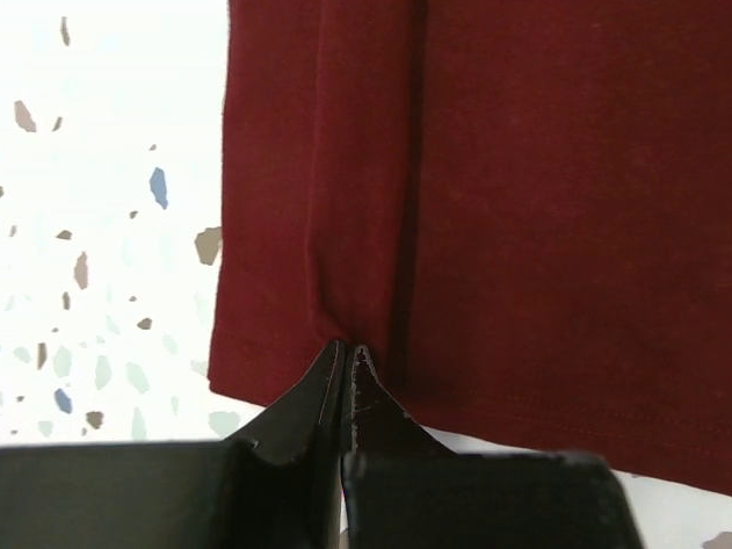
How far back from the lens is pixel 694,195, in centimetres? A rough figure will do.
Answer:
13 cm.
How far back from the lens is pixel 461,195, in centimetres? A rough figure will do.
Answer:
16 cm.
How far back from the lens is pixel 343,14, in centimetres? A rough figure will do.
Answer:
16 cm.
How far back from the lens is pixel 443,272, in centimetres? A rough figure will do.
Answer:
16 cm.
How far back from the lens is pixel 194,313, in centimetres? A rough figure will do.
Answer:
21 cm.
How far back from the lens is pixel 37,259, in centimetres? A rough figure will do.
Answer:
26 cm.
